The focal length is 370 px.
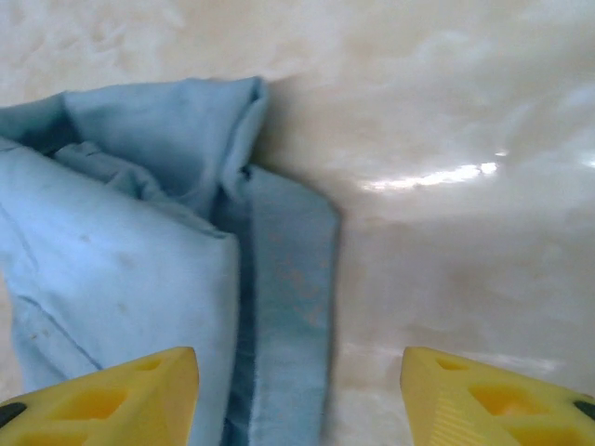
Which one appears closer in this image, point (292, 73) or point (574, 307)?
point (574, 307)

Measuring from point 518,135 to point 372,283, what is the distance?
8.1cm

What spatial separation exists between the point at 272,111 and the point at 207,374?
0.119 m

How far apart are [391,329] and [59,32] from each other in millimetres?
282

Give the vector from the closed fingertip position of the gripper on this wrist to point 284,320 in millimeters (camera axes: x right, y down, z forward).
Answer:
(-6, 7, 74)

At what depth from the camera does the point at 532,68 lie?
120 millimetres

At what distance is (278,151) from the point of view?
17.5cm

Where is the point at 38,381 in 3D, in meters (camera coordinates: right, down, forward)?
(-0.160, 0.095, 0.223)

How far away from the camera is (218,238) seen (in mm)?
128

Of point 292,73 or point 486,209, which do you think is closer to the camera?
point 486,209

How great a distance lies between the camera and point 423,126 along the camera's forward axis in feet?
0.459

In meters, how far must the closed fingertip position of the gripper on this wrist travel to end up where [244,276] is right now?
0.076

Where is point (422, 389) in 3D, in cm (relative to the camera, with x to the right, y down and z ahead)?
(2.8, 3.6, 8.0)

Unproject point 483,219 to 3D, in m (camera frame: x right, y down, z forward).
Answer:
(0.069, -0.003, 0.135)

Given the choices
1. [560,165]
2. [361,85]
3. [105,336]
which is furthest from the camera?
[105,336]

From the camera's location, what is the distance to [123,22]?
212mm

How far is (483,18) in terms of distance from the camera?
12.4 cm

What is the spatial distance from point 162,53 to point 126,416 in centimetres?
19.5

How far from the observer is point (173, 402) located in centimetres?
7.7

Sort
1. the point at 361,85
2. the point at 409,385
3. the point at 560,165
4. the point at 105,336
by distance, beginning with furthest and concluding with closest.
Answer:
the point at 105,336 → the point at 361,85 → the point at 560,165 → the point at 409,385

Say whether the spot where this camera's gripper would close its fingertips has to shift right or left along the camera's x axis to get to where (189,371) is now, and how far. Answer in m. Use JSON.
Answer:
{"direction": "left", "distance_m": 0.027}

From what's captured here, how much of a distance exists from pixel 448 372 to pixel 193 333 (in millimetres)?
96

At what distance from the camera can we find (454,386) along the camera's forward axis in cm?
6.9

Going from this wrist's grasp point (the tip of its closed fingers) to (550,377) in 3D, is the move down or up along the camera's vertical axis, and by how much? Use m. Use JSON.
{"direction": "down", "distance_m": 0.020}

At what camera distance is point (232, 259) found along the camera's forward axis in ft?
0.434

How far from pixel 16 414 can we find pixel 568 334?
6.23 inches

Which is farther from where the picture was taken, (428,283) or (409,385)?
(428,283)
